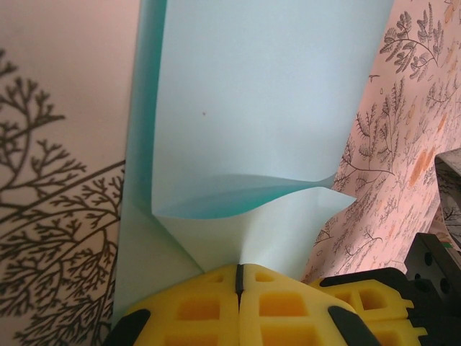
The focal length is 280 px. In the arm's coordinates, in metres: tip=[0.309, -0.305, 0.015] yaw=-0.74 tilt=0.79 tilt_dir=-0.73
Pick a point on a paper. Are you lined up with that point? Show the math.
Paper: at (260, 94)
Where the gripper would land if it went straight down: (233, 272)
Error right in the image ≈ 0.010 m
Error up in the image ≈ 0.058 m
Image right, in the arm's axes = (cos(yaw), sin(yaw)) = (cos(-0.74), sin(-0.74)) = (0.738, -0.674)
Image up, in the arm's axes = (-sin(yaw), cos(yaw)) = (0.674, 0.738)
Move = error right × image right + error up × image up = 0.010 × (0.738, -0.674) + 0.058 × (0.674, 0.738) = (0.046, 0.036) m
Goal = tip + move = (0.309, -0.305) + (0.046, 0.036) = (0.355, -0.269) m
Length of the move = √(0.046² + 0.036²) = 0.058 m
Lined up (within 0.02 m)? 0.058 ≥ 0.02, so no
